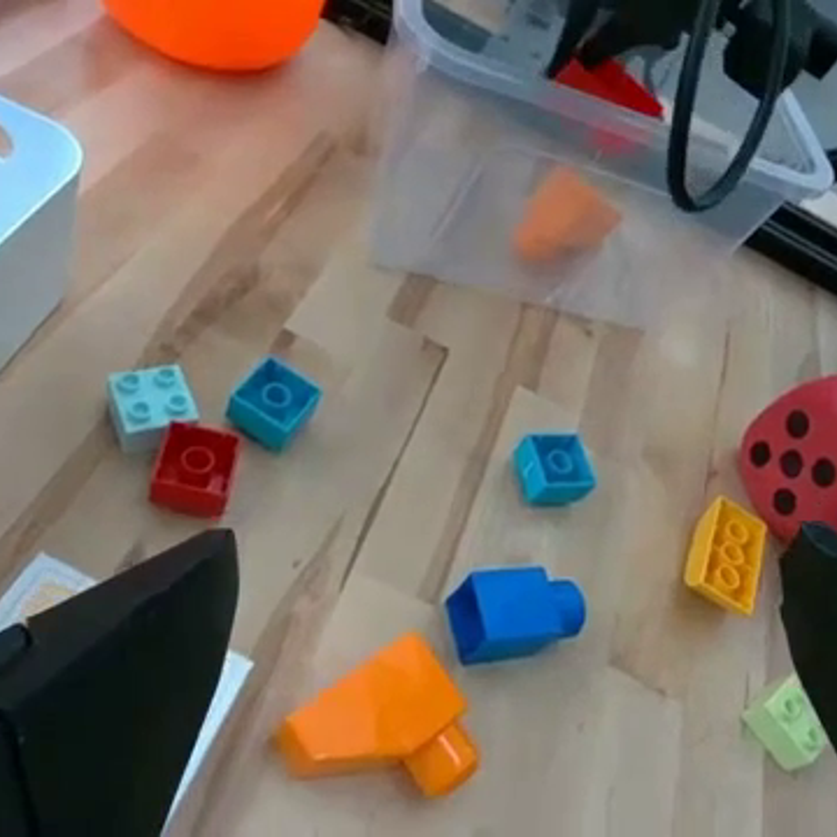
required jaw opening for the red plastic two-stud brick at pixel (189,475): 3.2 cm
estimated 3D distance, the red plastic two-stud brick at pixel (189,475) to the blue brick at pixel (514,607): 15.0 cm
